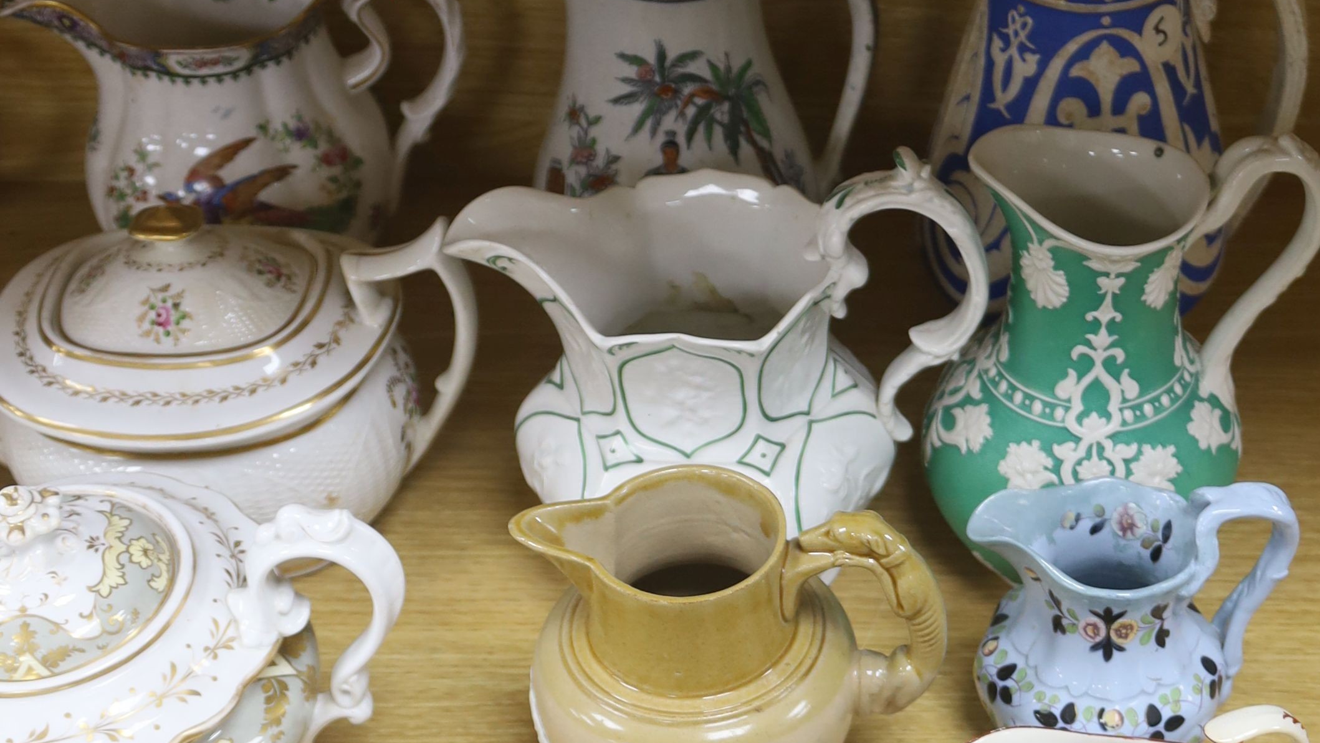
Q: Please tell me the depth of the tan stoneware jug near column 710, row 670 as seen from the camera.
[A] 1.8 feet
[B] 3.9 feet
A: B
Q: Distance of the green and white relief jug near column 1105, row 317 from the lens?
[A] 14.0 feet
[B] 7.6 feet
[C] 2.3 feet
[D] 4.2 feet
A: D
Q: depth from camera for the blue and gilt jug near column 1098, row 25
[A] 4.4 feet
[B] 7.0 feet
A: A
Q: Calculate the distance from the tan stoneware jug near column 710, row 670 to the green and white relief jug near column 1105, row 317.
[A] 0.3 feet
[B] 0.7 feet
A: B
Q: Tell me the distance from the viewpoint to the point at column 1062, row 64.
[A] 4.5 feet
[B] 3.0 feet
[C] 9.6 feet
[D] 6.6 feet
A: A
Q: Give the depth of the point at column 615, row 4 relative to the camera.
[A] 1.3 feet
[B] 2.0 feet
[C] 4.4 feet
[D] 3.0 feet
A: C
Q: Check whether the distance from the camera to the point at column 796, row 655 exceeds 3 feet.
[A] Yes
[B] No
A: A
